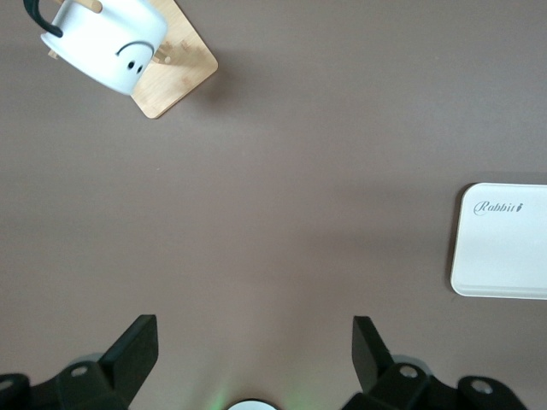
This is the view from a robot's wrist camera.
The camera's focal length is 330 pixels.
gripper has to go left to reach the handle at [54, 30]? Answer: yep
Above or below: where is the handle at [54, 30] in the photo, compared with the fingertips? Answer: above
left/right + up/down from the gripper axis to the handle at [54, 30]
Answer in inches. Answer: left by 7.1 inches, up by 8.0 inches
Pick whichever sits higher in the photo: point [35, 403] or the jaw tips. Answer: the jaw tips
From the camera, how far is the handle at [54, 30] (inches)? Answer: roughly 11.1 inches
